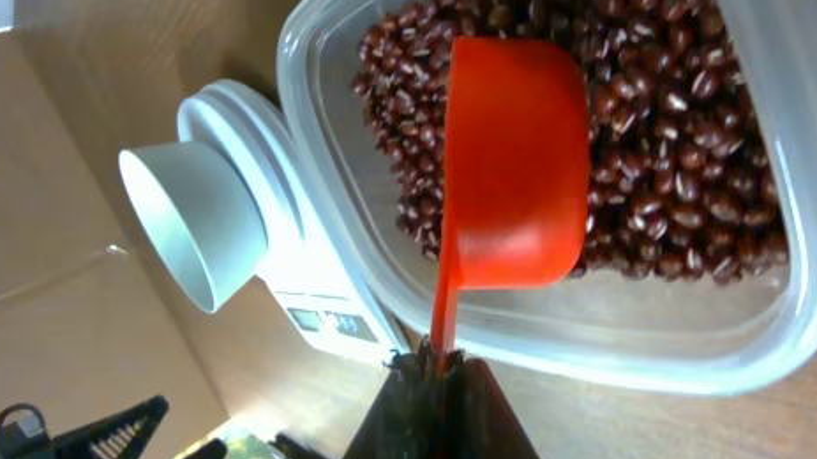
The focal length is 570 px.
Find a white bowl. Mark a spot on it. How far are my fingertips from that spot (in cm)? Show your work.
Where the fingertips would meet: pixel (450, 386), depth ≈ 9.5 cm
White bowl: pixel (187, 193), depth ≈ 33.4 cm
Ahead = object depth − fingertip depth = 33.4 − 9.5 = 23.9 cm
Right of the fingertips ≈ -15.5 cm
Down from the fingertips ≈ -2.4 cm
Straight-line distance = √(ahead² + right² + down²) = √(23.9² + (-15.5)² + (-2.4)²) = 28.6 cm
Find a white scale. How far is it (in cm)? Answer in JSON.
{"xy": [232, 120], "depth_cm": 34.9}
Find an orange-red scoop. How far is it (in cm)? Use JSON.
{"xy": [517, 149], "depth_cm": 11.8}
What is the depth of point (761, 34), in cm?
8.1
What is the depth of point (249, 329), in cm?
69.5
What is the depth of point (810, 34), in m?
0.080
